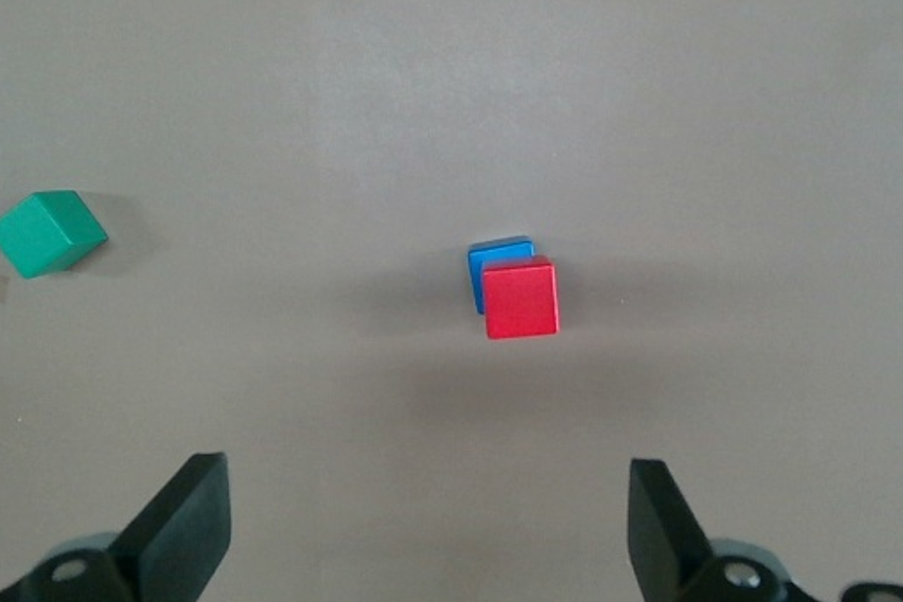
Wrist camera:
How far is the blue block at <516, 247> beyond where the jaws currently end, along the gripper axis?
355mm
Sideways move to line up with the blue block at <516, 247>, please.
right 42mm
How far laterally do the gripper fingers have to travel to be aligned with the red block at <520, 287>?
right 41mm
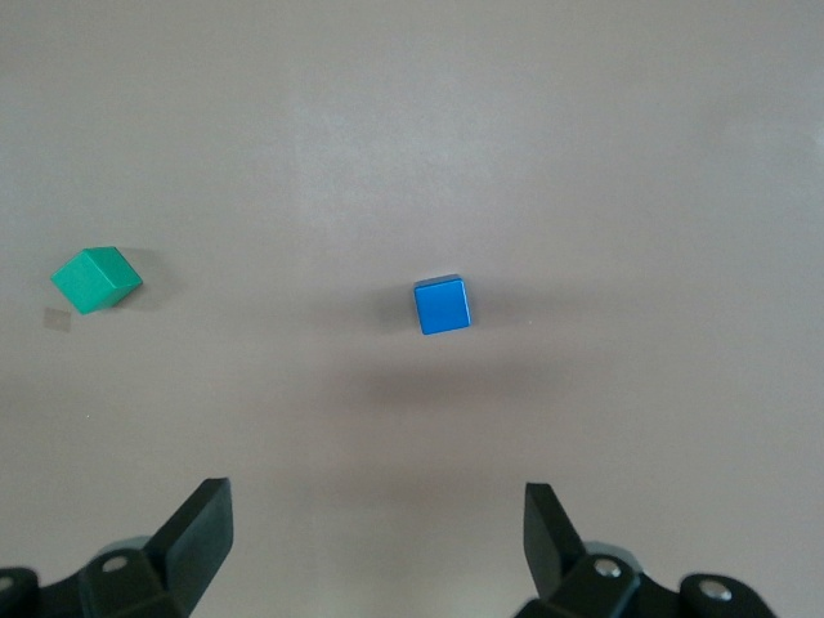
How far is the blue block at <442, 301> beyond where the jaws currently end, along the gripper axis?
339mm
Sideways move to line up with the blue block at <442, 301>, please.
right 41mm
